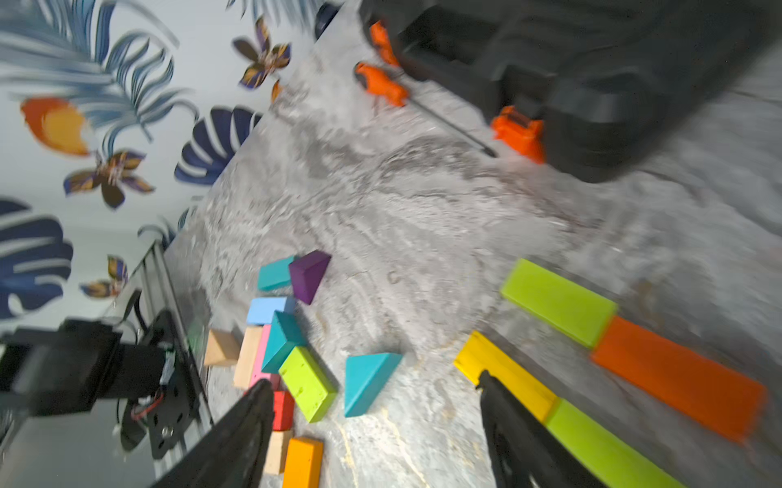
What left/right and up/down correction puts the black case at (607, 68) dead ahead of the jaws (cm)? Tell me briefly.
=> Approximately 13 cm to the right and 10 cm up.
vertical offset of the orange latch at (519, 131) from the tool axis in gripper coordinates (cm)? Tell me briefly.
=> Move 6 cm up.
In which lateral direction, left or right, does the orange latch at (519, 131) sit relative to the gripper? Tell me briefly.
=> Right, judging by the image.
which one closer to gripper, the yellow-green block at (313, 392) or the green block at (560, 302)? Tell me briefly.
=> My pick is the green block.
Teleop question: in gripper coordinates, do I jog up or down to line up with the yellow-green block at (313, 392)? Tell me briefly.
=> It's down in the gripper's frame.
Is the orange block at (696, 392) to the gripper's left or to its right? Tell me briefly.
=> It's right for the orange block at (696, 392).
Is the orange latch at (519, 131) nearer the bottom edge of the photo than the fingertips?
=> No.
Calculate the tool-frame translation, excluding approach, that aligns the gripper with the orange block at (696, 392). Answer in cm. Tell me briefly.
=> Go 16 cm to the right and 4 cm down.
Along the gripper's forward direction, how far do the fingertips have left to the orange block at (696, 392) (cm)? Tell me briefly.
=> 3 cm forward.
